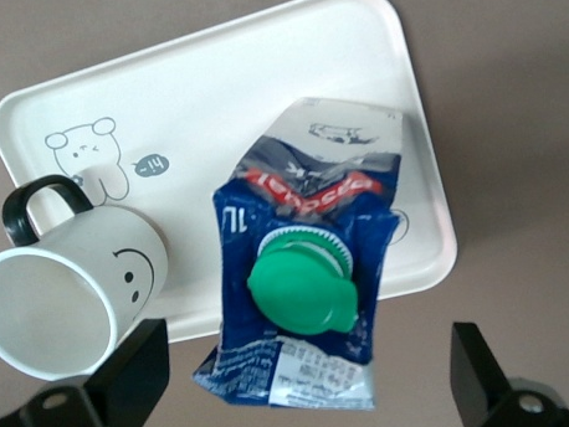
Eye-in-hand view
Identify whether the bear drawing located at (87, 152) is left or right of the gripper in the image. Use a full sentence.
Measured against the claw, the bear drawing located at (87, 152) lies left.
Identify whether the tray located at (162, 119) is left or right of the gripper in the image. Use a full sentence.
Measured against the claw, the tray located at (162, 119) lies left.
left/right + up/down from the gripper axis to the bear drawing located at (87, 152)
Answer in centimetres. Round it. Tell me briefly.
Shift 18 centimetres to the left and 4 centimetres up.
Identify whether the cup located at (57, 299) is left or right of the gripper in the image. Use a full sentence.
Measured against the claw, the cup located at (57, 299) lies left.
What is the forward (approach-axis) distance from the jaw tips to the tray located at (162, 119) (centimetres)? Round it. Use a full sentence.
Projected onto the approach axis, the distance from the fingertips to the tray located at (162, 119) comes to 19 centimetres.
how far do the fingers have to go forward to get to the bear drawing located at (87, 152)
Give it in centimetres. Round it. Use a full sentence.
In the gripper's forward direction, the gap from the tips to the bear drawing located at (87, 152) measures 21 centimetres.
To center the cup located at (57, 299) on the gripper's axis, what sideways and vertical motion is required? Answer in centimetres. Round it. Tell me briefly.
Move 20 centimetres to the left and 6 centimetres down.
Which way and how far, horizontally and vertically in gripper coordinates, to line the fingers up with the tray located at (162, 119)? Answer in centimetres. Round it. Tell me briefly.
Move 12 centimetres to the left and 7 centimetres up.
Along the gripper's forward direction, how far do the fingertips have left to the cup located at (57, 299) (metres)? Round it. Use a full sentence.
In the pointing direction, the distance still to close between the jaws and the cup located at (57, 299) is 0.18 metres.
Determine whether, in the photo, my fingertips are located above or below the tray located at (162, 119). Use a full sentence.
The fingertips appear below the tray located at (162, 119) in the photo.
